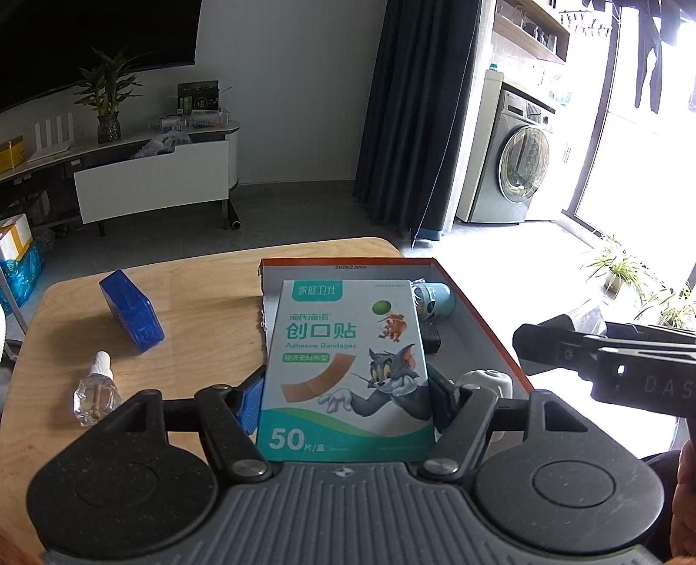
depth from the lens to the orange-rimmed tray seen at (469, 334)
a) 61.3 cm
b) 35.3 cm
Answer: b
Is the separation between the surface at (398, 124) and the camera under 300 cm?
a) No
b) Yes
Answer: b
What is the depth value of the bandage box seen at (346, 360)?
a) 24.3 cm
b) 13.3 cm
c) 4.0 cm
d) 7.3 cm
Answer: b
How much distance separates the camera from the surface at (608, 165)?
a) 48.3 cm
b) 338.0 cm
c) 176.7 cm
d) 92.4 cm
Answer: c
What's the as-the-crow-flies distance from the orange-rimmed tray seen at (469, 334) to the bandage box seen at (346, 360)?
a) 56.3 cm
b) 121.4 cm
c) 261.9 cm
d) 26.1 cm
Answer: d
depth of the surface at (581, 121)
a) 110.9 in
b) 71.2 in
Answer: b
